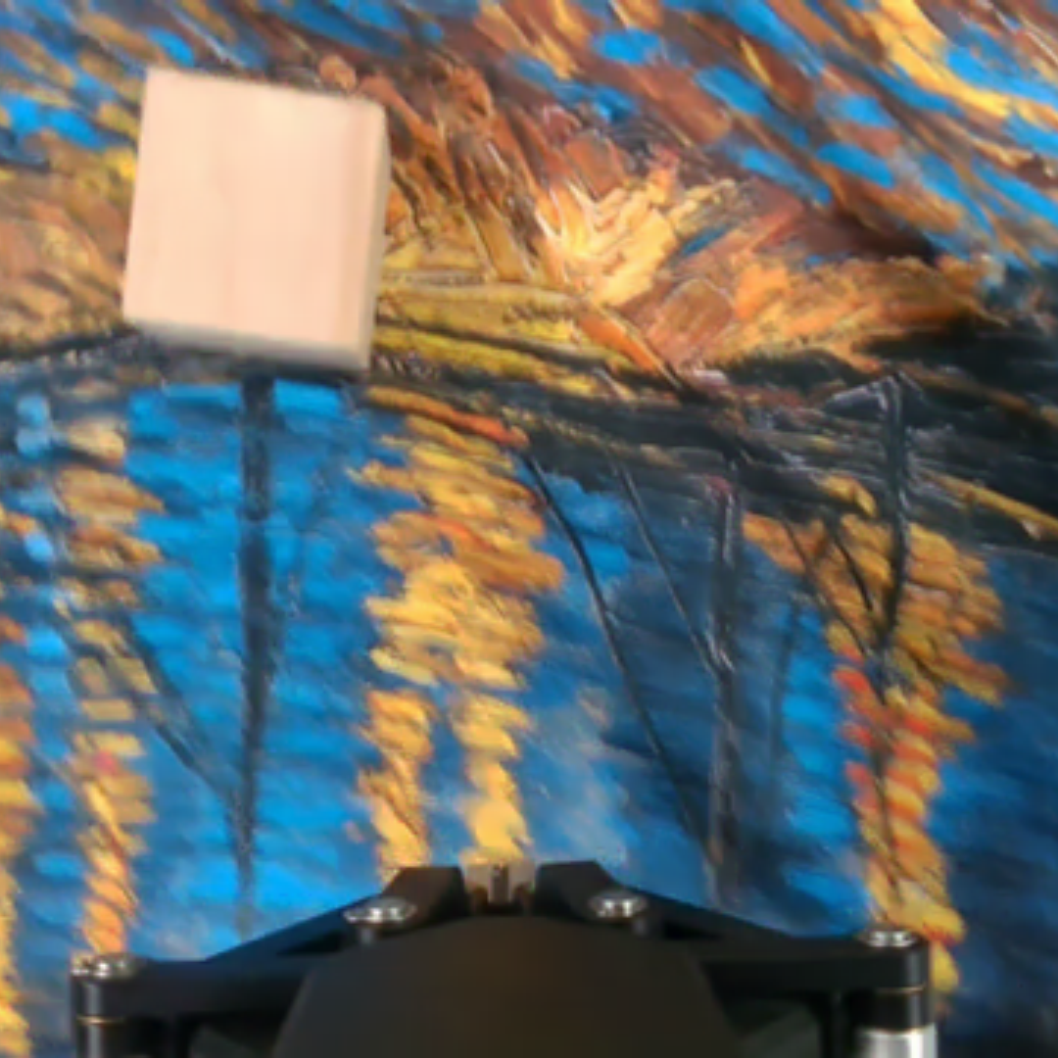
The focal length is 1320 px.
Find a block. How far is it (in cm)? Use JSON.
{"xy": [260, 174], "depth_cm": 33.2}
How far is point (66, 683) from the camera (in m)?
0.39
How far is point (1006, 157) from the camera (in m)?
0.40
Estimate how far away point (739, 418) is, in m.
0.40
